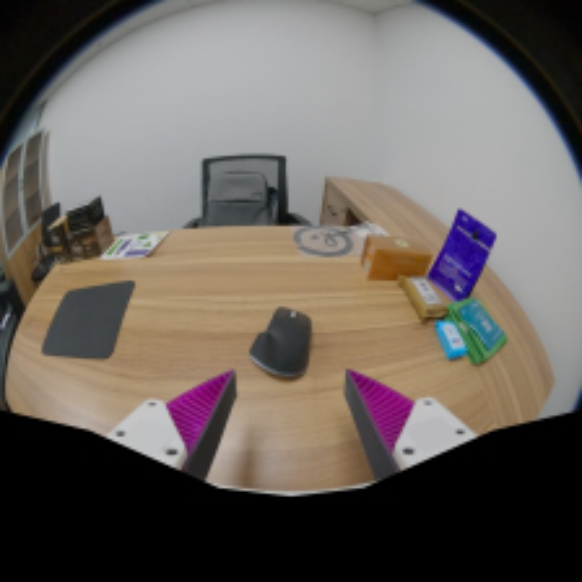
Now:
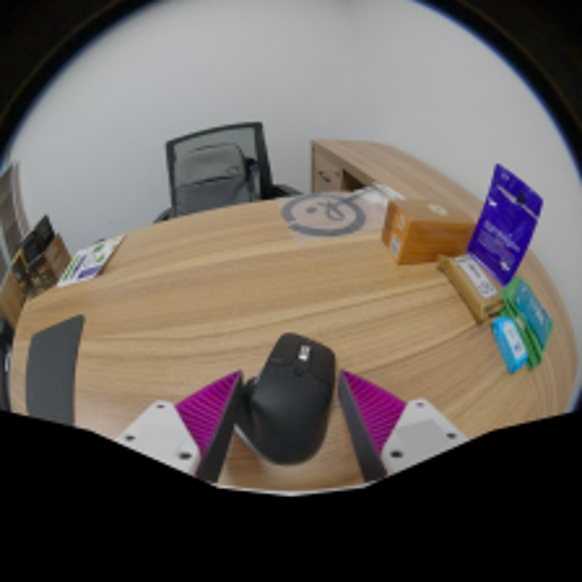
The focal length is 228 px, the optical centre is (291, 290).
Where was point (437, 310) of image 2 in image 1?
[390, 308]
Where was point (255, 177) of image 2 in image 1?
[274, 205]
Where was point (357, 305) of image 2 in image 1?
[333, 297]
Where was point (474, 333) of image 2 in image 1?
[417, 327]
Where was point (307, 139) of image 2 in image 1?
[323, 174]
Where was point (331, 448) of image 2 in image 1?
[306, 369]
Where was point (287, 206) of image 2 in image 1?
[297, 232]
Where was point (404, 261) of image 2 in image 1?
[372, 277]
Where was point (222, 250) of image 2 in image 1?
[249, 255]
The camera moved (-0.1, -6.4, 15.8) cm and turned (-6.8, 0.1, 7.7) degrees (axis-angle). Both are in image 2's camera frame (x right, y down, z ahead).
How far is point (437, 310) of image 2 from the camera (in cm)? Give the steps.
Match in image 1: (390, 308)
Lens distortion: too large to triangulate
Depth by eye ≈ 25.2 cm
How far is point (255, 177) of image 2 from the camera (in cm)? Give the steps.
Match in image 1: (274, 205)
Lens distortion: too large to triangulate
Depth by eye ≈ 79.4 cm
